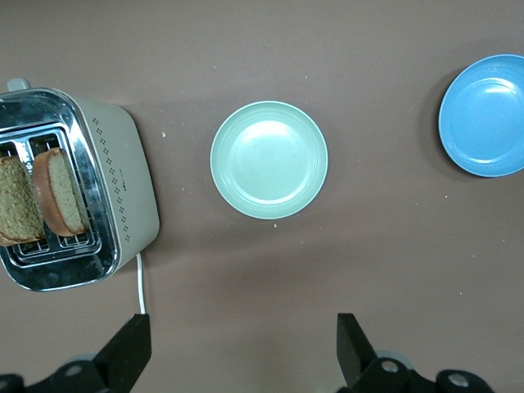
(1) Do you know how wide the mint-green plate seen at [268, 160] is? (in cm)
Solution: ~19.9 centimetres
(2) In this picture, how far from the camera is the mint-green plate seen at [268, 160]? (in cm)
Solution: ~55.3 centimetres
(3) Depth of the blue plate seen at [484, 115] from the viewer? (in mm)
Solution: ~535 millimetres
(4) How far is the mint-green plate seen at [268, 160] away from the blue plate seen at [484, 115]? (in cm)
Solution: ~37.5 centimetres
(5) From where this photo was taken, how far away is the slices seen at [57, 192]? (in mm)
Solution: ~357 millimetres
